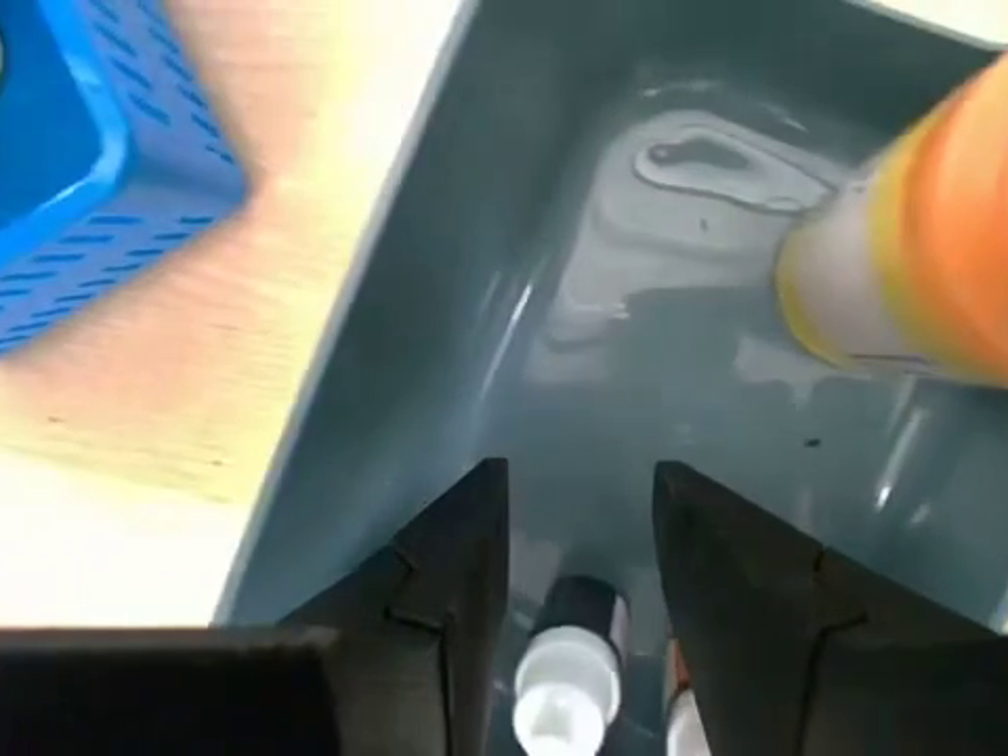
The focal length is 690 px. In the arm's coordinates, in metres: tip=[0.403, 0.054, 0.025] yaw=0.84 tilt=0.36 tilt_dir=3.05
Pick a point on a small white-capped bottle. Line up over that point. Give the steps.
Small white-capped bottle: at (570, 670)
Where the gripper would land: (611, 455)
Offset right in the image ≈ -0.002 m
Offset up in the image ≈ -0.028 m
Image right, in the arm's axes = (cos(yaw), sin(yaw)) = (cos(0.84), sin(0.84)) = (0.667, 0.745)
Image up, in the arm's axes = (-sin(yaw), cos(yaw)) = (-0.745, 0.667)
Move = offset right × image right + offset up × image up = -0.002 × (0.667, 0.745) + (-0.028) × (-0.745, 0.667) = (0.020, -0.020) m
New position = tip + move = (0.403, 0.054) + (0.020, -0.020) = (0.423, 0.034) m
Distance to move = √(0.020² + (-0.020)²) = 0.028 m
Lined up before moving (within 0.02 m)? 0.028 ≥ 0.02, so no
